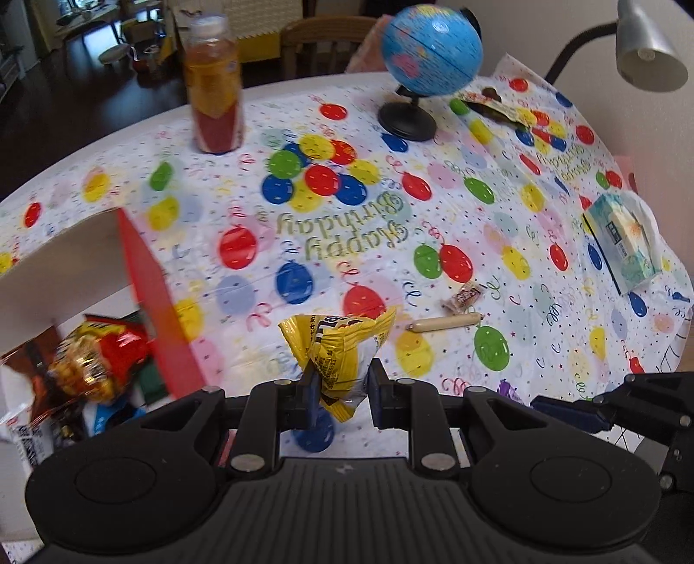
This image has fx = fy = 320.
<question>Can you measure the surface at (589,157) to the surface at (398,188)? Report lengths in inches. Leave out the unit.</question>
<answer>18.6</answer>
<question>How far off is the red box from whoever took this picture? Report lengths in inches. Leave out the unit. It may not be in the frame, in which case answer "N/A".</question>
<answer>7.9</answer>
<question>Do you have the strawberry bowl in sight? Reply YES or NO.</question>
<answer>NO</answer>
